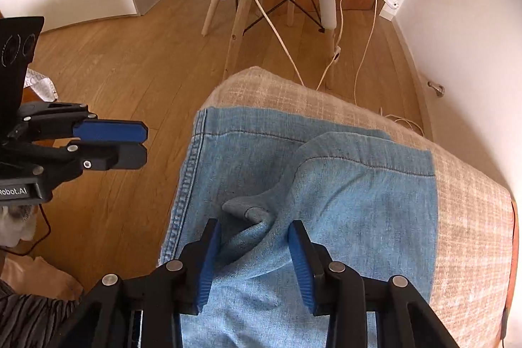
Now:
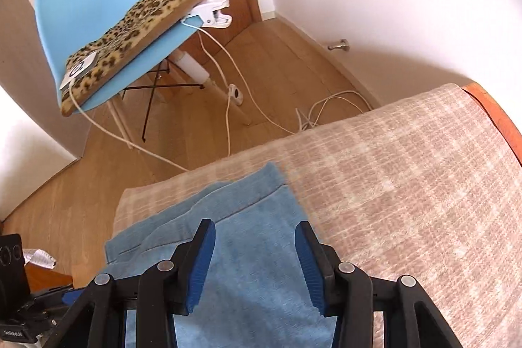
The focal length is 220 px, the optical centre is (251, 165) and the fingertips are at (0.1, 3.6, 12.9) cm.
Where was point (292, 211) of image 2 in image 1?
[431, 200]
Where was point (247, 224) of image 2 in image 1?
[407, 188]
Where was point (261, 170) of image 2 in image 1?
[422, 151]
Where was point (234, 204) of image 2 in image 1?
[400, 164]
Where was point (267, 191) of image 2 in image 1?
[424, 172]
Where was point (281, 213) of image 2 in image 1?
[426, 197]
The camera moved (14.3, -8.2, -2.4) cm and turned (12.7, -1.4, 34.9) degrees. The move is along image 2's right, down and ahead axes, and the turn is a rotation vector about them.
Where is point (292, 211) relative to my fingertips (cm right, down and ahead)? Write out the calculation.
Same point in image 1: (431, 200)
Lens distortion: too large to triangulate
Estimated depth ~ 18.5 cm
Right of the camera = (x - centre x) * depth / focal length = (292 - 251) * 18.5 / 220 = 3.4 cm
Down from the camera = (y - centre y) * depth / focal length = (211 - 165) * 18.5 / 220 = 3.9 cm
From the fingertips = (right, down, depth) - fingertips = (3.4, 3.9, 18.5) - (0.1, 3.6, 12.9) = (3.3, 0.3, 5.6) cm
Between the fingers? no
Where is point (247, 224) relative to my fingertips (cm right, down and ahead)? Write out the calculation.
Same point in image 1: (407, 188)
Lens distortion: too large to triangulate
Estimated depth ~ 18.6 cm
Right of the camera ~ -0.3 cm
Down from the camera ~ 5.2 cm
From the fingertips = (right, down, depth) - fingertips = (-0.3, 5.2, 18.6) - (0.1, 3.6, 12.9) = (-0.4, 1.6, 5.7) cm
Between the fingers? no
